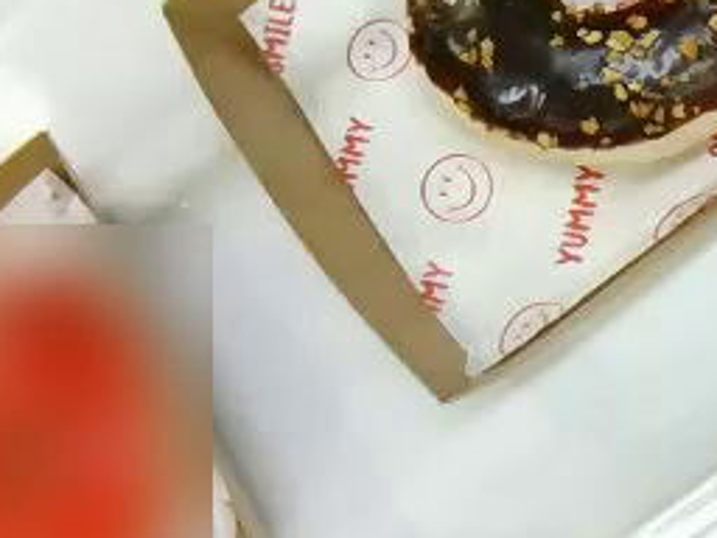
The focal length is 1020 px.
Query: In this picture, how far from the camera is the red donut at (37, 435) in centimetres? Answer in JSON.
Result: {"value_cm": 24.5}
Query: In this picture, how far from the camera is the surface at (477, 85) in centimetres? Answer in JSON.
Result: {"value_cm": 22.2}
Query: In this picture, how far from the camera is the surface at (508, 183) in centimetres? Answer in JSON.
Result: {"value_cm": 24.5}
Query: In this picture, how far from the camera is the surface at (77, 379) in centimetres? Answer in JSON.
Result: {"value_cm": 24.2}
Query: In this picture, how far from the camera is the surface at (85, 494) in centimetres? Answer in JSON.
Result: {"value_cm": 24.0}
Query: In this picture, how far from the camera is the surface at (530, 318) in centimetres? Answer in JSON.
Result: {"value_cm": 23.6}
